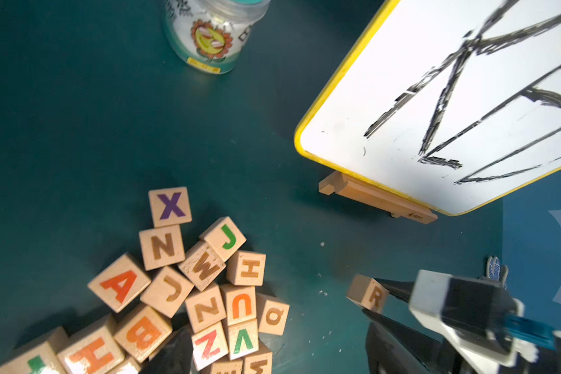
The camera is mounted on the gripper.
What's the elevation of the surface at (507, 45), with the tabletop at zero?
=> 18.1 centimeters
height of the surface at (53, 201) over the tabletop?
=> 0.0 centimeters
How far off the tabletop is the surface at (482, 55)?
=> 17.1 centimeters
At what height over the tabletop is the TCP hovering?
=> 14.7 centimeters
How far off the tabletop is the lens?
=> 23.3 centimeters
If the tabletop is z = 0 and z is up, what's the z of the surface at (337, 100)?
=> 10.3 centimeters
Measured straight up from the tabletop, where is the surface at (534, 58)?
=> 18.7 centimeters
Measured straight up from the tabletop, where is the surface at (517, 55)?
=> 18.2 centimeters
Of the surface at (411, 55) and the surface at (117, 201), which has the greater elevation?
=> the surface at (411, 55)
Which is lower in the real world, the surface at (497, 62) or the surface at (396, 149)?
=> the surface at (396, 149)
